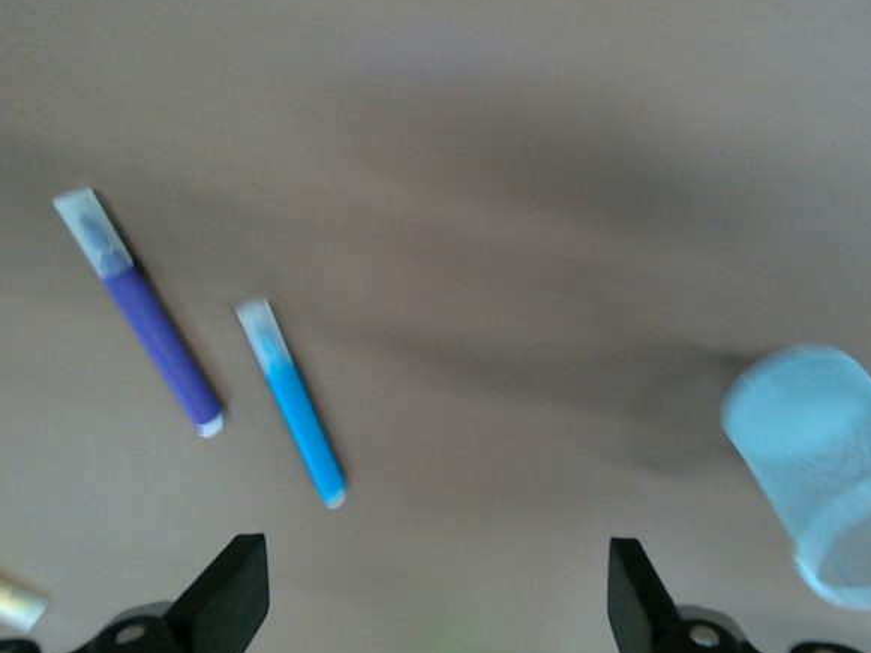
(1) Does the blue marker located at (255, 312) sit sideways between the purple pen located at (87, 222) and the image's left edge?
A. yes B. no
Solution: B
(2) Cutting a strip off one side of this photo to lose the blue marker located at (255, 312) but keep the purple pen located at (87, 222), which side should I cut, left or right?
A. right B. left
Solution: A
